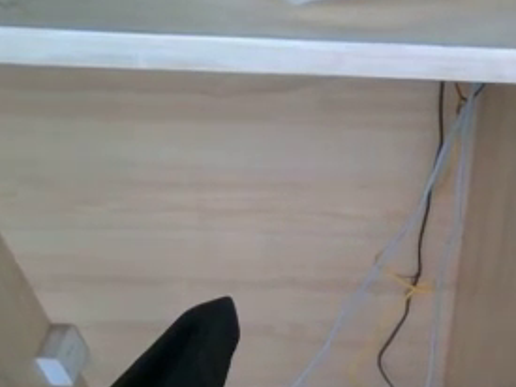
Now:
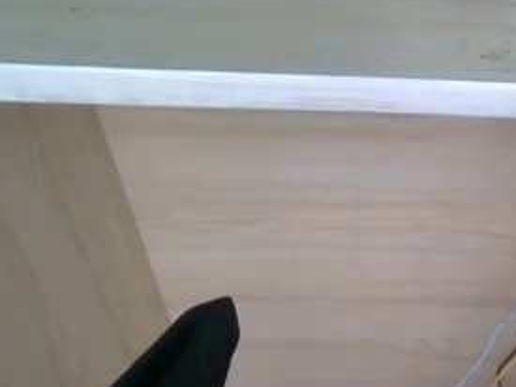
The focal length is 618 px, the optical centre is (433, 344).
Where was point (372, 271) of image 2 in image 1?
[227, 253]
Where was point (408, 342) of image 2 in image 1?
[281, 326]
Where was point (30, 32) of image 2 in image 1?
out of view
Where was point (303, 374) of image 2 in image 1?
hidden
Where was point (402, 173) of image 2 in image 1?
[233, 153]
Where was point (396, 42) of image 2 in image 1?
out of view
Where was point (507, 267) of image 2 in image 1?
[362, 249]
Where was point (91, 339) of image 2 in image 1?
out of view
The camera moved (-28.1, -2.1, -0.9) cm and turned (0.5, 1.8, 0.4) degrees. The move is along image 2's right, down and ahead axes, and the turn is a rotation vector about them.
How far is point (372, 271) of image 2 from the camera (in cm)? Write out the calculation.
In image 1: (227, 253)
Lens distortion: small
With the camera's turn undone = (227, 253) rotated by (-0.5, -1.8, -0.4) degrees = (205, 259)
Parallax in x = 205 - 372 = -167 px
Pixels from centre = 205 - 433 = -228 px
Depth = (focal length * move right - pixels from centre * move ahead) / parallax = (618 * (-28.1) - (-228) * (-0.9)) / (-167) = (-17365.8 - 205.2) / (-167) = -17571 / (-167) = 105.2 cm
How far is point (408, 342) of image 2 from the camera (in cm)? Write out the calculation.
In image 1: (281, 326)
Lens distortion: small
With the camera's turn undone = (281, 326) rotated by (-0.5, -1.8, -0.4) degrees = (260, 332)
Parallax in x = 260 - 408 = -148 px
Pixels from centre = 260 - 433 = -173 px
Depth = (focal length * move right - pixels from centre * move ahead) / parallax = (618 * (-28.1) - (-173) * (-0.9)) / (-148) = (-17365.8 - 155.7) / (-148) = -17521.5 / (-148) = 118.4 cm
